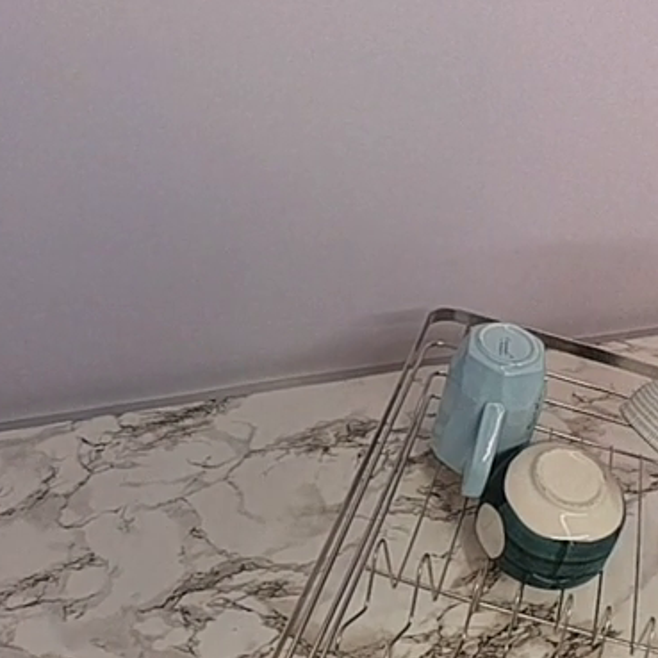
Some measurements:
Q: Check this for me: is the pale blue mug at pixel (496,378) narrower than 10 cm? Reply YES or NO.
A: YES
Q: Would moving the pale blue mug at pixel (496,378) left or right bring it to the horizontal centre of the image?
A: left
